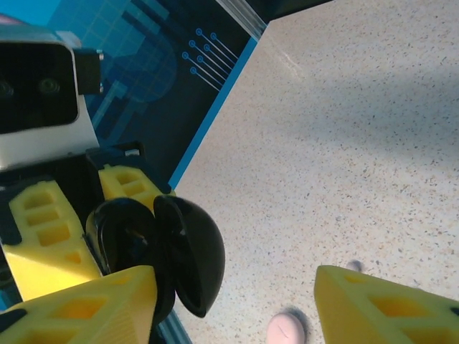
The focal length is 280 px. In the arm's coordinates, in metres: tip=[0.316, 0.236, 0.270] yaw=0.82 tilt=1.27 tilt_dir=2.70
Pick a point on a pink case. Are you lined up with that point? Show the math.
Pink case: pixel (287, 329)
Where the gripper would land if it went straight down: below the picture
Gap right in the picture ~ -0.144 m
Gap up in the picture ~ 0.033 m
Picture right, in the arm's axes = (cos(yaw), sin(yaw)) = (cos(0.82), sin(0.82)) = (0.682, 0.731)
Picture up, in the arm's axes = (-sin(yaw), cos(yaw)) = (-0.731, 0.682)
Move = gap right * picture right + gap up * picture up = -0.144 * (0.682, 0.731) + 0.033 * (-0.731, 0.682) = (-0.122, -0.083) m
New position = tip + move = (0.316, 0.236) + (-0.122, -0.083) = (0.194, 0.153) m
Length of the move = sqrt((-0.122)**2 + (-0.083)**2) = 0.148 m
Lined up (within 0.02 m)? 0.148 >= 0.02, so no
